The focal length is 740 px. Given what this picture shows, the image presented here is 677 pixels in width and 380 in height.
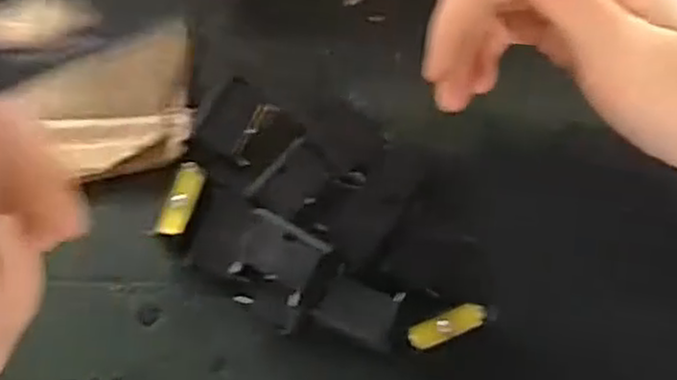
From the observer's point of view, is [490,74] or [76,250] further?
[76,250]

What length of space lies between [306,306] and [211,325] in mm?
46

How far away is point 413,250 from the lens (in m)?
0.311

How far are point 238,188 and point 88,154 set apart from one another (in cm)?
6.5

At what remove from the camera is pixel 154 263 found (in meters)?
0.324

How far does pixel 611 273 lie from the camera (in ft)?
1.044

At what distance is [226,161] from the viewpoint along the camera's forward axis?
13.01 inches

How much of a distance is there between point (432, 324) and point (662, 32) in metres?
0.139

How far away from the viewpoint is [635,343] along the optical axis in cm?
31.3

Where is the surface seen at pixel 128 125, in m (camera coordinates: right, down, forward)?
(-0.094, -0.029, 0.333)

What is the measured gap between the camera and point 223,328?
0.319m

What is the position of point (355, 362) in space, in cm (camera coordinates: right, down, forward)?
(0.7, 7.1, 30.5)

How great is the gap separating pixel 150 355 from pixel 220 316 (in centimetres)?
3.4

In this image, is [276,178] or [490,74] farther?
[276,178]

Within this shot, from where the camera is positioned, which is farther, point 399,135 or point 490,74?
point 399,135

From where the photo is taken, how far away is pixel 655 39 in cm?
21.5

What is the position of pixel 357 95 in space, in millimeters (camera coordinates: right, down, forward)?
(9, -43, 337)

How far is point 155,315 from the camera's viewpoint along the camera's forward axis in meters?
0.322

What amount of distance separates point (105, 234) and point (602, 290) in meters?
0.216

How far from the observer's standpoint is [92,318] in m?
0.318

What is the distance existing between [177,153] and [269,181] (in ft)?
0.143
